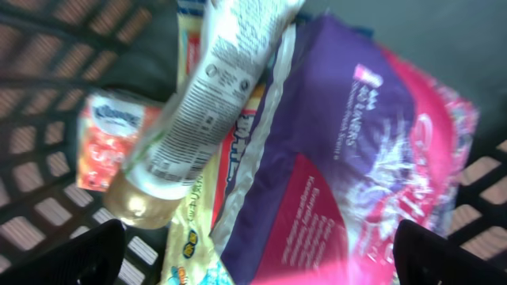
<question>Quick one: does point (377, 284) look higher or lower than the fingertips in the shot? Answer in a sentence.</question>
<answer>Point (377, 284) is lower in the shot.</answer>
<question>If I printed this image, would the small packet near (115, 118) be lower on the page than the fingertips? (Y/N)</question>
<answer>N.</answer>
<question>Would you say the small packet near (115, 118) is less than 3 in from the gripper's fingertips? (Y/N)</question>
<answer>N</answer>
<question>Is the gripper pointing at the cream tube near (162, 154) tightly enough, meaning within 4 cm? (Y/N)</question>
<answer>N</answer>
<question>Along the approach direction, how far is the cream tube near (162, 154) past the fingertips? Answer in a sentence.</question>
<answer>The gripper's remaining advance to be level with the cream tube near (162, 154) is 6.1 cm.</answer>
